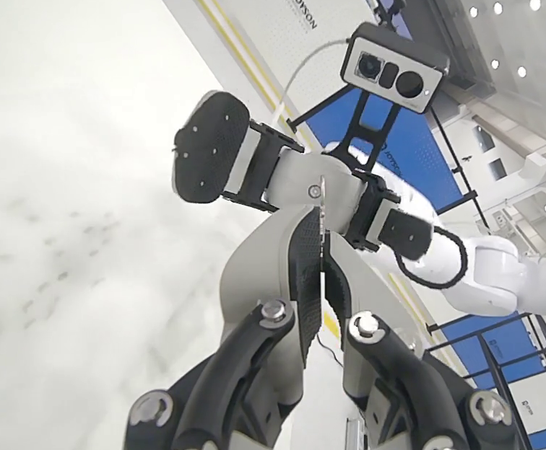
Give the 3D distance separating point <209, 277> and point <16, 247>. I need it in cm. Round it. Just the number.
17
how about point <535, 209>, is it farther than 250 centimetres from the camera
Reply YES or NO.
YES
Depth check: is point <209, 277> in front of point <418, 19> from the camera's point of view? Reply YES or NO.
YES
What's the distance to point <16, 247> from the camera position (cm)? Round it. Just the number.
23
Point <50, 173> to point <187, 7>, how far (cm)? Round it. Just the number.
282
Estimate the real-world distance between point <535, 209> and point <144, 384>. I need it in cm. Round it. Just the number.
681
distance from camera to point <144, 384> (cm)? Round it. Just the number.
26
